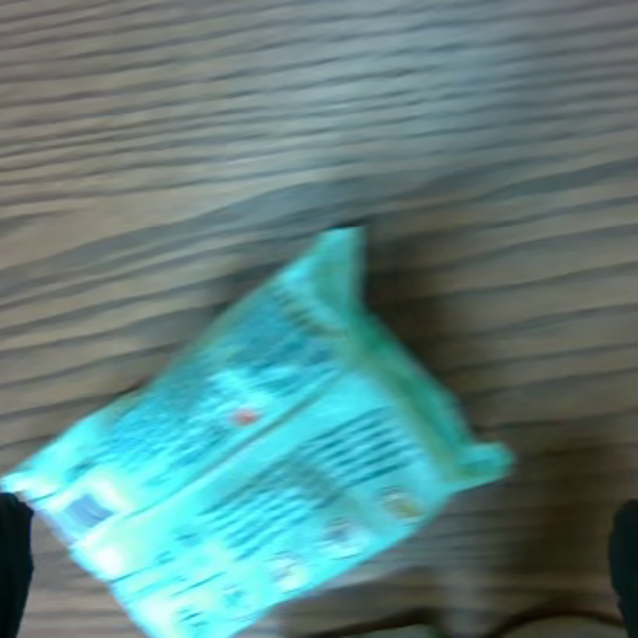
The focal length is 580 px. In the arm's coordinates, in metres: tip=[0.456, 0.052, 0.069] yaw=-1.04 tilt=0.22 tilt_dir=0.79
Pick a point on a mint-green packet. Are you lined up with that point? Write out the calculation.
Mint-green packet: pixel (272, 463)
Where the gripper would land: (346, 421)
Offset right in the image ≈ -0.019 m
Offset up in the image ≈ -0.013 m
Image right, in the arm's axes = (cos(yaw), sin(yaw)) = (cos(-1.04), sin(-1.04)) = (0.506, -0.862)
Image up, in the arm's axes = (-sin(yaw), cos(yaw)) = (0.862, 0.506)
Move = offset right · image right + offset up · image up = -0.019 · (0.506, -0.862) + (-0.013) · (0.862, 0.506) = (-0.021, 0.010) m
New position = tip + move = (0.456, 0.052) + (-0.021, 0.010) = (0.435, 0.062) m
Length of the move = √((-0.021)² + 0.010²) = 0.023 m
Lined up (within 0.02 m)? 0.023 ≥ 0.02, so no
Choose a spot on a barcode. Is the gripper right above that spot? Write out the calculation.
Barcode: pixel (85, 513)
Where the gripper would land: (346, 421)
Offset right in the image ≈ -0.073 m
Offset up in the image ≈ -0.033 m
Image right, in the arm's axes = (cos(yaw), sin(yaw)) = (cos(-1.04), sin(-1.04)) = (0.506, -0.862)
Image up, in the arm's axes = (-sin(yaw), cos(yaw)) = (0.862, 0.506)
Move = offset right · image right + offset up · image up = -0.073 · (0.506, -0.862) + (-0.033) · (0.862, 0.506) = (-0.065, 0.046) m
New position = tip + move = (0.456, 0.052) + (-0.065, 0.046) = (0.391, 0.098) m
Length of the move = √((-0.065)² + 0.046²) = 0.080 m
Lined up (within 0.02 m)? 0.080 ≥ 0.02, so no
